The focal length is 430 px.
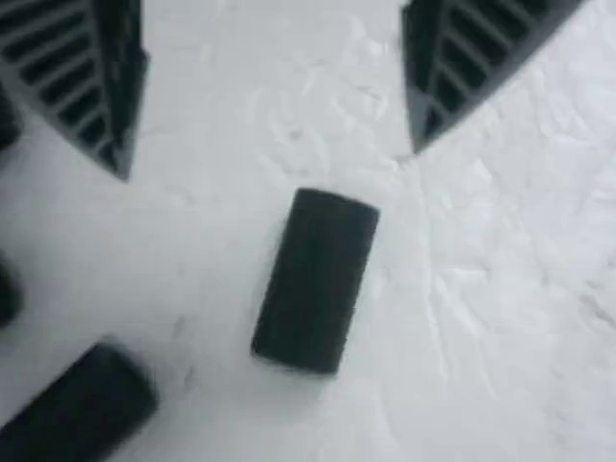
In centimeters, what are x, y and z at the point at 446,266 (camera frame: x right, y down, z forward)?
(5.3, 1.4, 18.0)

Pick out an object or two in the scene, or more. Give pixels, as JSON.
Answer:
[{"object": "sleeve", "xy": [316, 279]}]

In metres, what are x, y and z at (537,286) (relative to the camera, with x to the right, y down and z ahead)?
(0.088, 0.022, 0.174)

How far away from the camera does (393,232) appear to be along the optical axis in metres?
0.182

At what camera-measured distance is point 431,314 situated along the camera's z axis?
18.1cm

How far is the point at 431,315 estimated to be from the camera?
7.11 inches

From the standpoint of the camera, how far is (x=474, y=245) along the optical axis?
17.8 cm

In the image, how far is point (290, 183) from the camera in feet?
0.619

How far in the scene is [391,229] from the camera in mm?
183

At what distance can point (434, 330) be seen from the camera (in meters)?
0.180

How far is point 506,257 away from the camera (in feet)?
0.578
